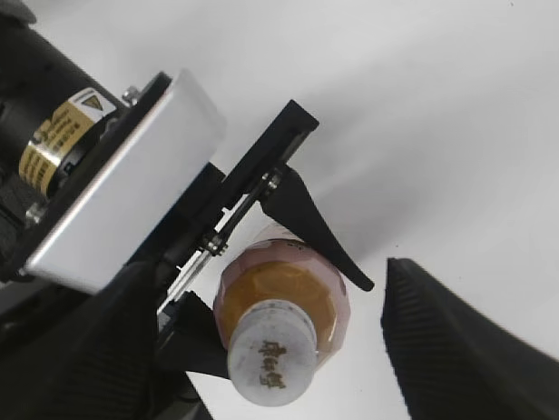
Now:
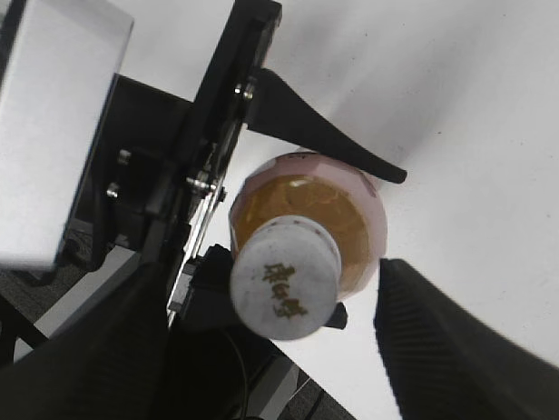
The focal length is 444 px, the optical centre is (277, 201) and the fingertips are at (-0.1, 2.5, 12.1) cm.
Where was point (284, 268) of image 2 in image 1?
[278, 347]
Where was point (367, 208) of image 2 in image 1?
[339, 307]
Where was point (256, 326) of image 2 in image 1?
[241, 387]
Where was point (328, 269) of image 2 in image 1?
[310, 356]
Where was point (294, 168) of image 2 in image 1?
[291, 257]
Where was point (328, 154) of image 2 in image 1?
[318, 251]
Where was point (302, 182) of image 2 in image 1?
[297, 272]
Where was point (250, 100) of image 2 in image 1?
[273, 190]
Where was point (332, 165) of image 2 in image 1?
[320, 262]
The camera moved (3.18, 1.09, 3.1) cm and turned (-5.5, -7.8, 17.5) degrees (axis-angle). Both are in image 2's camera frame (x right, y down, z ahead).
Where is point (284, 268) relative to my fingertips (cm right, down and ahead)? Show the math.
Same point in image 1: (278, 347)
Lens distortion: small
Without the rotation = (278, 347) rotated by (5.5, 7.8, -17.5) degrees = (374, 288)
Parallax in x = 374 - 284 = 90 px
Pixels from centre = 374 - 277 = 97 px
Depth = (focal length · move right - pixels from centre · move ahead) / parallax = (444 · 3.18 - 97 · 3.1) / 90 = (1411.92 - 300.7) / 90 = 1111.22 / 90 = 12.3 cm
Right of the camera = (x - centre x) · depth / focal length = (284 - 277) · 12.3 / 444 = 0.2 cm
Down from the camera = (y - centre y) · depth / focal length = (268 - 201) · 12.3 / 444 = 1.9 cm
Offset = (right, down, depth) - fingertips = (0.2, 1.9, 12.3) - (-0.1, 2.5, 12.1) = (0.3, -0.6, 0.2) cm
Would closing now pinch that exact spot? yes
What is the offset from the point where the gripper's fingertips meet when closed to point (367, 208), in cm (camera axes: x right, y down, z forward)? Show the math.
Same point in image 1: (339, 307)
Lens distortion: small
Without the rotation = (339, 307) rotated by (5.5, 7.8, -17.5) degrees = (423, 233)
Parallax in x = 423 - 367 = 56 px
Pixels from centre = 423 - 277 = 146 px
Depth = (focal length · move right - pixels from centre · move ahead) / parallax = (444 · 3.18 - 146 · 3.1) / 56 = (1411.92 - 452.6) / 56 = 959.32 / 56 = 17.1 cm
Right of the camera = (x - centre x) · depth / focal length = (367 - 277) · 17.1 / 444 = 3.5 cm
Down from the camera = (y - centre y) · depth / focal length = (208 - 201) · 17.1 / 444 = 0.3 cm
Offset = (right, down, depth) - fingertips = (3.5, 0.3, 17.1) - (-0.1, 2.5, 12.1) = (3.6, -2.2, 5.0) cm
Would closing now pinch that exact spot? no
